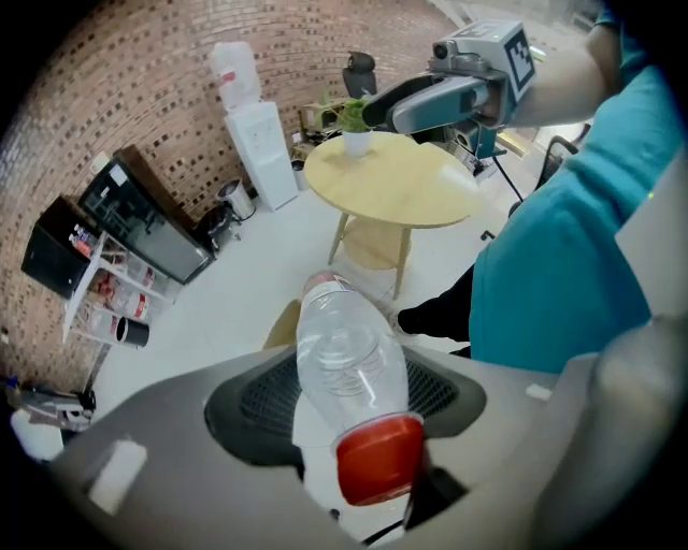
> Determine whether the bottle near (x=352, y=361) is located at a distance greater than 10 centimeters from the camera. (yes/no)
No.
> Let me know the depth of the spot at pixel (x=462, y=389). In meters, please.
0.043 meters.
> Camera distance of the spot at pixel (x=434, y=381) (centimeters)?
5.7 centimeters.
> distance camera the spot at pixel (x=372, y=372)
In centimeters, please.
6.7 centimeters.
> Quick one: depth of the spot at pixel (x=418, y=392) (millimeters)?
67 millimeters.
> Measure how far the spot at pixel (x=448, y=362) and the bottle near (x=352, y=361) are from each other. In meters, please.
0.044 meters.
